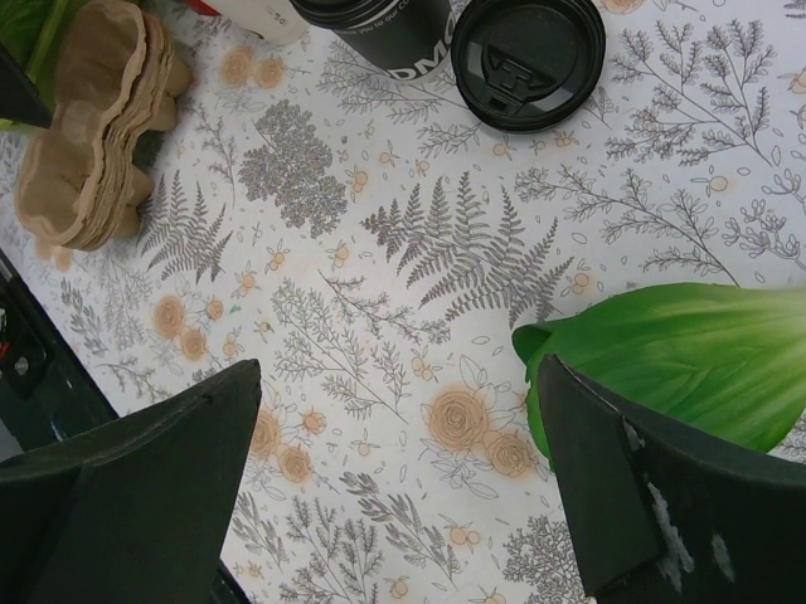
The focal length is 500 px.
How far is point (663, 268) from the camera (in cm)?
29.5
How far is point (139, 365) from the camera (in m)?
0.471
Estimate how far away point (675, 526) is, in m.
0.075
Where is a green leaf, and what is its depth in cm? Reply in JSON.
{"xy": [680, 359], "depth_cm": 23.2}
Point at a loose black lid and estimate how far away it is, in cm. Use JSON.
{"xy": [529, 57], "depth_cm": 31.1}
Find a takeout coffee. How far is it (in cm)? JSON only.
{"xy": [378, 28], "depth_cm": 28.8}
